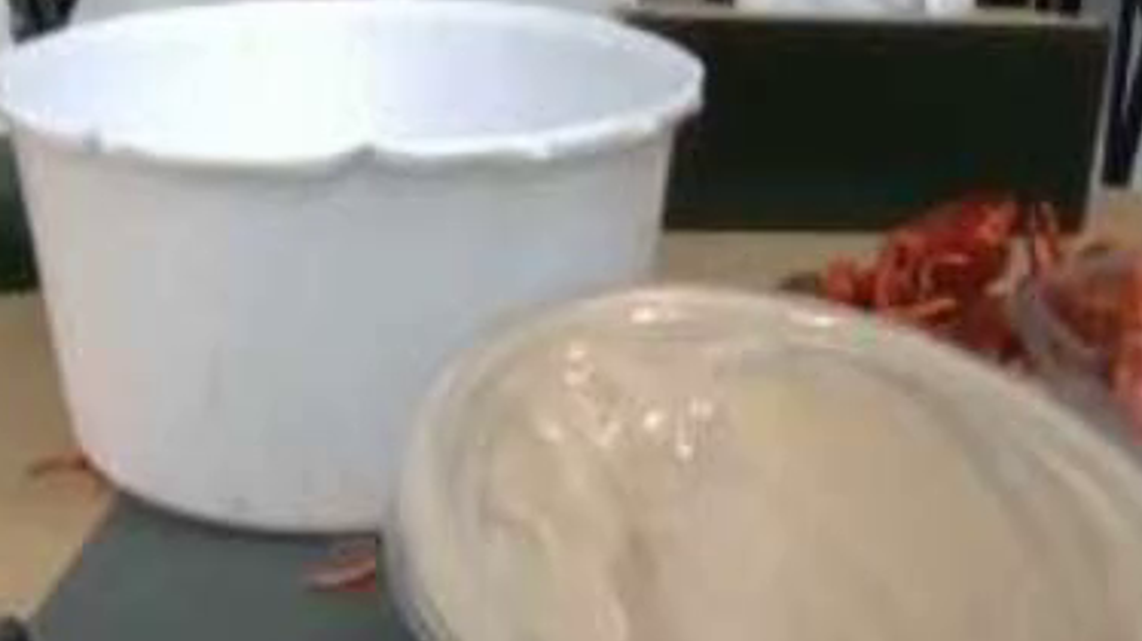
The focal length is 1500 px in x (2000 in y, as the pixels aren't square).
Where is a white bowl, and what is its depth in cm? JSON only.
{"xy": [282, 199], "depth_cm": 38.2}
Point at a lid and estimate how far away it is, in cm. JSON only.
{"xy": [771, 557], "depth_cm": 31.2}
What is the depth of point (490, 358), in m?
0.337
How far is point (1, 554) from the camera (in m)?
0.427
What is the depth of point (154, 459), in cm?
42.8
